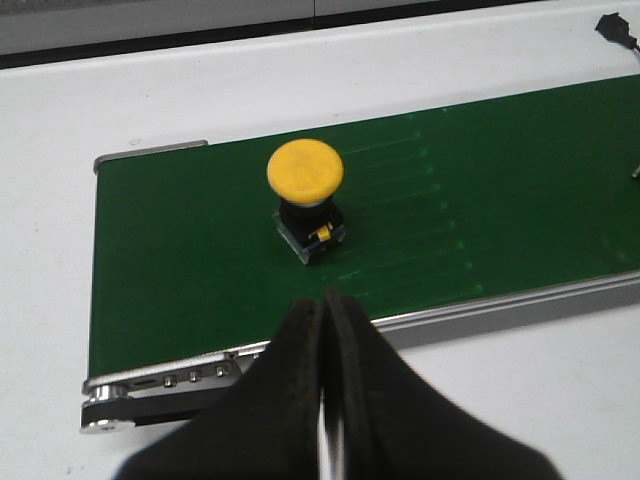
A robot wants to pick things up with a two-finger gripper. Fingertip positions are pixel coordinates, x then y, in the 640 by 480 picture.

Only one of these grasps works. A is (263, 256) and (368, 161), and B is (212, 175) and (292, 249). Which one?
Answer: A

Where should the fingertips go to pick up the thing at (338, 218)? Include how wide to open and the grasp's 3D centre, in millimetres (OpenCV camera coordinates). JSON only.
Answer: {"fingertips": [[253, 202], [360, 193]], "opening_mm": 60, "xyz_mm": [-8, -11, 271]}

